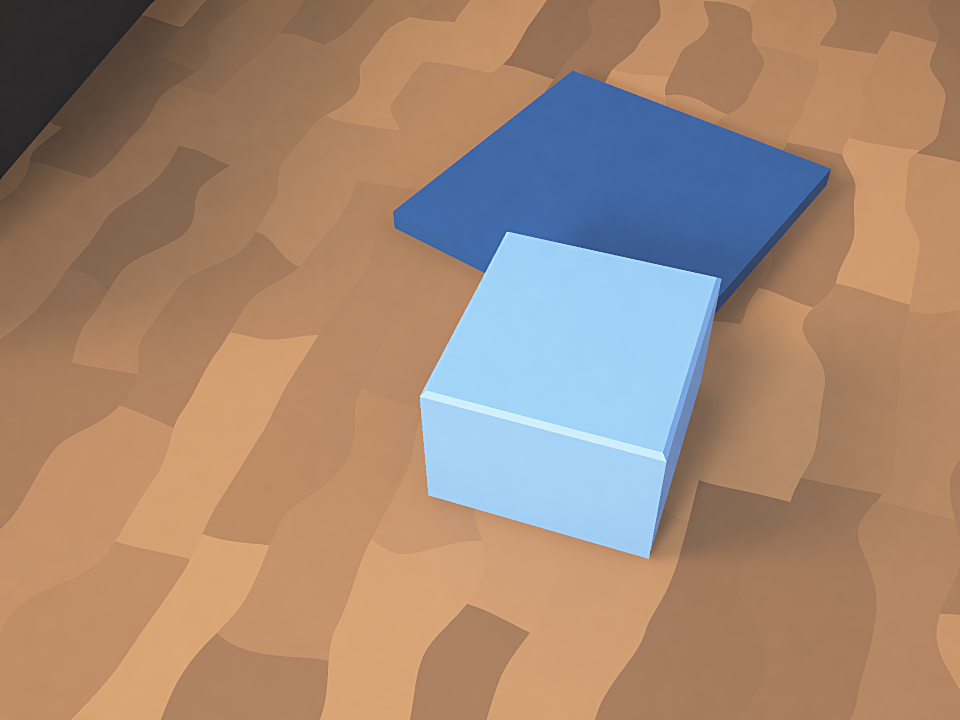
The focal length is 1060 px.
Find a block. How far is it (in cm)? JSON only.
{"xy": [569, 391], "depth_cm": 21.0}
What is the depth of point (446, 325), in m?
0.273
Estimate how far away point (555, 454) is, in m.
0.209
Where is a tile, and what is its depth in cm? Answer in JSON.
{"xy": [617, 186], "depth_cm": 30.2}
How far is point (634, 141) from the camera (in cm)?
31.7
